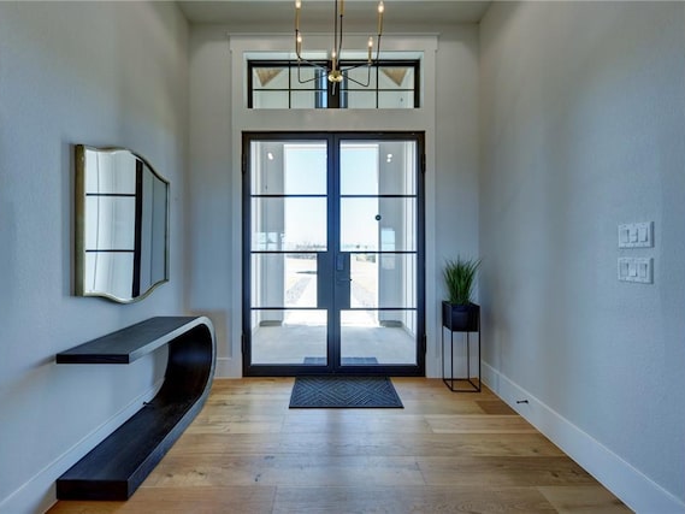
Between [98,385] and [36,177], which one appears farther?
[98,385]

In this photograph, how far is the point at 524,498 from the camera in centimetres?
196

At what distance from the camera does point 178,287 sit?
3.58 metres

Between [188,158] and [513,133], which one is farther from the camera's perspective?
[188,158]

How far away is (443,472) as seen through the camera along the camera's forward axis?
218 cm

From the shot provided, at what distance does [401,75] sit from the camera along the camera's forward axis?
3.94 meters

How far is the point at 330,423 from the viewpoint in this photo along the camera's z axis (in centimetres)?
280

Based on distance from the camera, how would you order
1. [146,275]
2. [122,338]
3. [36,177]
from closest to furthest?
[36,177]
[122,338]
[146,275]

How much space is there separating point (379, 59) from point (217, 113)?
173 centimetres

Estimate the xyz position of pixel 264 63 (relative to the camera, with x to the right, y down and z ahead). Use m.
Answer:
(-0.80, -2.00, 3.95)

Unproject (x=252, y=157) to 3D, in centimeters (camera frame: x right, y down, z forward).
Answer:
(-90, -100, 385)

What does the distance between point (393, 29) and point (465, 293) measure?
2658 mm

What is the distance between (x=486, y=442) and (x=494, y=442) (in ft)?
0.16

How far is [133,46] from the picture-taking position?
2.77 metres

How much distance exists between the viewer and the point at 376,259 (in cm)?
387

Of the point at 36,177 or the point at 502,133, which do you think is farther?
the point at 502,133

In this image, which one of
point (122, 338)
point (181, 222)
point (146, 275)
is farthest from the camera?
point (181, 222)

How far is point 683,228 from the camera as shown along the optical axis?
1601 mm

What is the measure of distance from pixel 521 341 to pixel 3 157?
10.9 ft

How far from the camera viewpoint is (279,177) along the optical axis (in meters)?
3.87

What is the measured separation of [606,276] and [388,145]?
2.40 m

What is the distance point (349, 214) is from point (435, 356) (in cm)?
166

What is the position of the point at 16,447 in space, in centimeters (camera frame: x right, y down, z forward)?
(-146, 85, 173)
